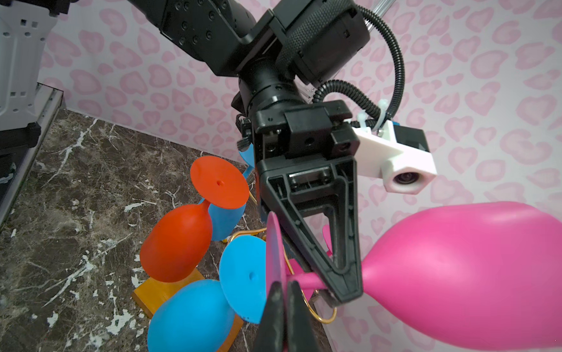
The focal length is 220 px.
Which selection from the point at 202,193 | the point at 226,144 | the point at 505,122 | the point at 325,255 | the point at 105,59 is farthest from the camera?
the point at 226,144

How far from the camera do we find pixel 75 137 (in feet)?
1.836

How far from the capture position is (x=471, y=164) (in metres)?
0.533

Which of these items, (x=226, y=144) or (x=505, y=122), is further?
(x=226, y=144)

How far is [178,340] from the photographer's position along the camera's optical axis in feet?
0.757

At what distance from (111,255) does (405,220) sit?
0.538 metres

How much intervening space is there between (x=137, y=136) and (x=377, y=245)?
776mm

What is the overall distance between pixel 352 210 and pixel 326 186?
0.022 metres

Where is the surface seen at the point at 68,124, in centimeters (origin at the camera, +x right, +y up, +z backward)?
(-55.8, 12.7, -57.1)

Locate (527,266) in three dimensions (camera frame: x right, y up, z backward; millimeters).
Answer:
(122, -41, -105)

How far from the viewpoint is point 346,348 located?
64.8cm

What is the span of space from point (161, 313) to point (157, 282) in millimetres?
228

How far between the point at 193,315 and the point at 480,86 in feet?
2.541

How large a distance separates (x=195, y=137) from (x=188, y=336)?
0.769 meters

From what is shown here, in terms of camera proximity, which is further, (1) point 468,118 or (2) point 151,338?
(1) point 468,118

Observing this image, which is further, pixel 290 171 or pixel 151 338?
pixel 151 338

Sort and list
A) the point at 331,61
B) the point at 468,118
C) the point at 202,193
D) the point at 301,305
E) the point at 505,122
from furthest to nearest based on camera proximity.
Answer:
the point at 468,118
the point at 505,122
the point at 202,193
the point at 331,61
the point at 301,305

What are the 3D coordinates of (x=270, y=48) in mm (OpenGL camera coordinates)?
(-10, 114, -203)

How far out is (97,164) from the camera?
1.803ft

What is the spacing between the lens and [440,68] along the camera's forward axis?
2.034 ft

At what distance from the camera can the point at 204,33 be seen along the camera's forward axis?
17.9cm

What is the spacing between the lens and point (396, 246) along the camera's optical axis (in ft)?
0.423

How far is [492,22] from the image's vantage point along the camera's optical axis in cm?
55.5
